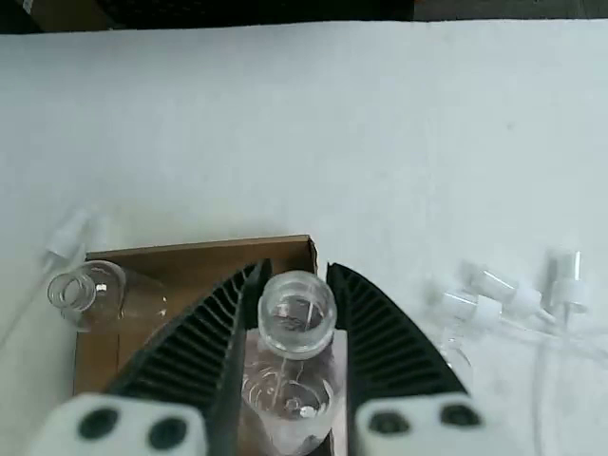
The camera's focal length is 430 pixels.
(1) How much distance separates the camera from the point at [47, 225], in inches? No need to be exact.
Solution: 14 in
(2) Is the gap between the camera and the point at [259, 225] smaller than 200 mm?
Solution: Nope
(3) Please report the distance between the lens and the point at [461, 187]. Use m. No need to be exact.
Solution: 0.37 m
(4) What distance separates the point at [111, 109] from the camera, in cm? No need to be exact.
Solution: 40 cm
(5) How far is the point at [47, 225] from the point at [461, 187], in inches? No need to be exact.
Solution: 14 in
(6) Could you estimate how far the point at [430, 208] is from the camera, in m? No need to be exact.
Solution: 0.36 m
